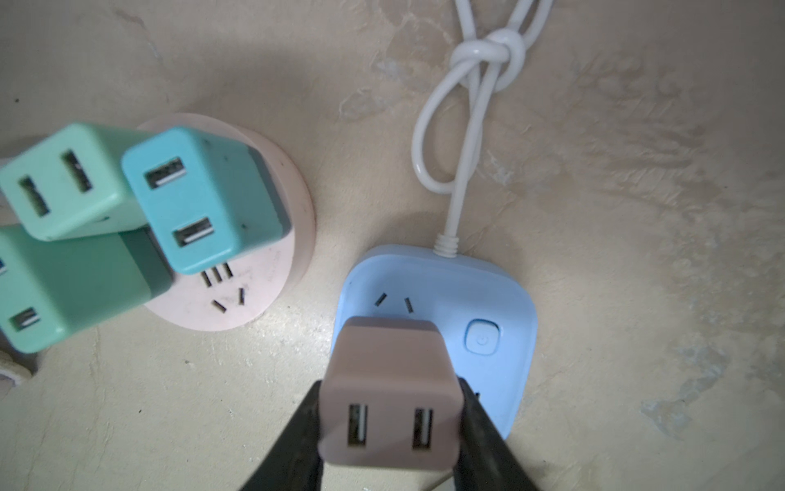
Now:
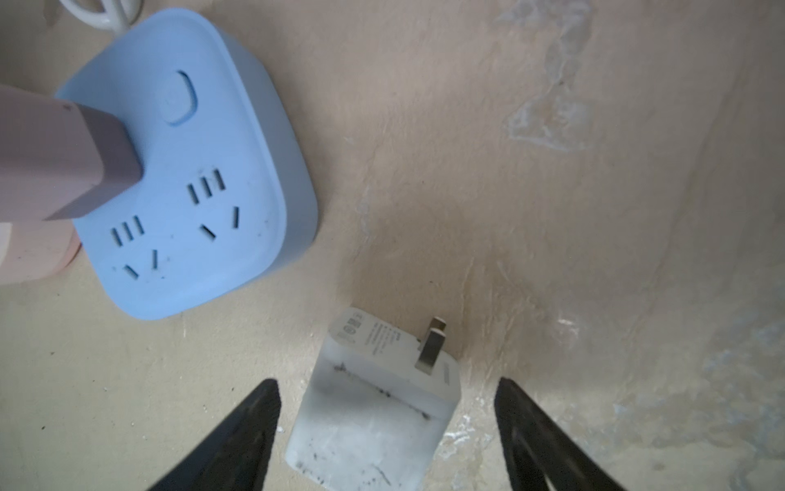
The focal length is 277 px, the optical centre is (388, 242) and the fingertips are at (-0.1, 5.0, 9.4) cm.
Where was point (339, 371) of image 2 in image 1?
out of view
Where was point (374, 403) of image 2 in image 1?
out of view
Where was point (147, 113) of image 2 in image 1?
[451, 329]
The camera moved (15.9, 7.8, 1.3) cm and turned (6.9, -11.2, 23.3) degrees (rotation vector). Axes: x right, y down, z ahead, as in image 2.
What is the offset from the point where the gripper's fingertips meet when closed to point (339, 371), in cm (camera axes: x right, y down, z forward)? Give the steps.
Match in image 1: out of view, so can't triangulate
Depth by eye ≈ 10.0 cm
Right of the camera ≈ -1.7 cm
Down from the camera ≈ 4.4 cm
Offset = (right, down, depth) − fingertips = (-1.7, 4.4, 10.0) − (-0.1, 5.0, 9.4) = (-1.6, -0.6, 0.6) cm
Between the fingers? maybe
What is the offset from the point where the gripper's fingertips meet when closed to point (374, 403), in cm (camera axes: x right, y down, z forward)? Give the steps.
Match in image 1: out of view, so can't triangulate
Depth by eye ≈ 9.8 cm
Right of the camera ≈ -0.5 cm
Down from the camera ≈ 5.3 cm
Offset = (right, down, depth) − fingertips = (-0.5, 5.3, 9.8) − (-0.1, 5.0, 9.4) = (-0.4, 0.3, 0.4) cm
Between the fingers? yes
